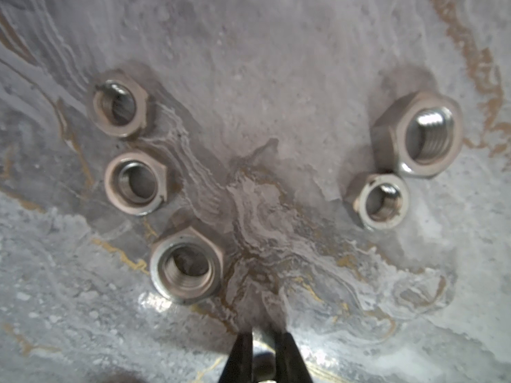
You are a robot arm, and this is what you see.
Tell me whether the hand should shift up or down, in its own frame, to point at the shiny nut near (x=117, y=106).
up
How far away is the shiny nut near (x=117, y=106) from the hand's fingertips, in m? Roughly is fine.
0.10 m
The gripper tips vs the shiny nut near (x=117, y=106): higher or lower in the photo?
lower
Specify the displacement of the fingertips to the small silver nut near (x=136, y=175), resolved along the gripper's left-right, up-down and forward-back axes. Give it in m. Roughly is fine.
0.04 m left / 0.06 m up / 0.01 m forward
